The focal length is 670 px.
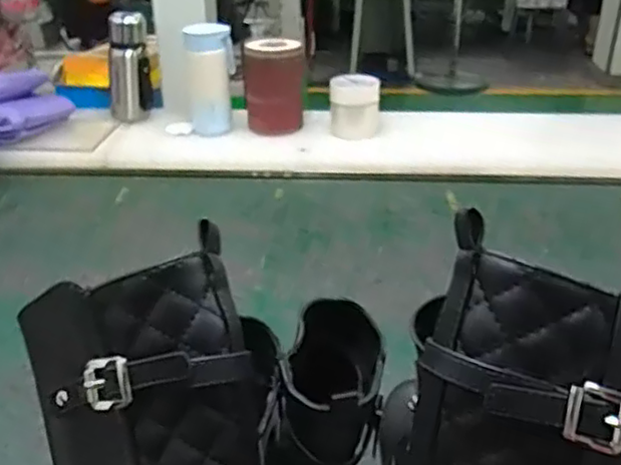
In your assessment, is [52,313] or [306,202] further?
[306,202]

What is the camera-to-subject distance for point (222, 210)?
1049 millimetres

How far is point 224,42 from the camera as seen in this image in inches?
44.77

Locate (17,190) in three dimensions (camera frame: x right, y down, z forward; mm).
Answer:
(-485, -69, 1089)

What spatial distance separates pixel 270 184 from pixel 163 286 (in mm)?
855

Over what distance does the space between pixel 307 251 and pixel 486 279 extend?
27.53 inches

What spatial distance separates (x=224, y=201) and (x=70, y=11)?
1.268 m

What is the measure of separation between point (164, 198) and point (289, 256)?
0.904 ft

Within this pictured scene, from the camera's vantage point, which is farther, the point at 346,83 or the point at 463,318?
the point at 346,83

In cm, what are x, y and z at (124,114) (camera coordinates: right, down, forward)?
(-35.3, -22.4, 125.8)

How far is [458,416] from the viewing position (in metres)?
0.231

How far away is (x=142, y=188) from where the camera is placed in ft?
3.541

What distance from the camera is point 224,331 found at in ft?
0.843

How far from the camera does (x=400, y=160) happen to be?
1.142m

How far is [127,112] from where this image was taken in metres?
1.257

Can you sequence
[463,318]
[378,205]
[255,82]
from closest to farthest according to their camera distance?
[463,318], [378,205], [255,82]

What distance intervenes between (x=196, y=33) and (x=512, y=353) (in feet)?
3.312

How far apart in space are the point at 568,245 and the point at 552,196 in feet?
0.437

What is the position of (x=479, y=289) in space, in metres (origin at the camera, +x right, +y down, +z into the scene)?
(0.058, 0.020, 0.233)

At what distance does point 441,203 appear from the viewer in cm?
104.7

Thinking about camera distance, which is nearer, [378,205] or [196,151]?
[378,205]

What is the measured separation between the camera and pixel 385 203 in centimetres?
105.9

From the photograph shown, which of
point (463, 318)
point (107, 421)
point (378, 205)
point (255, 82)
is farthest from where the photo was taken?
point (255, 82)
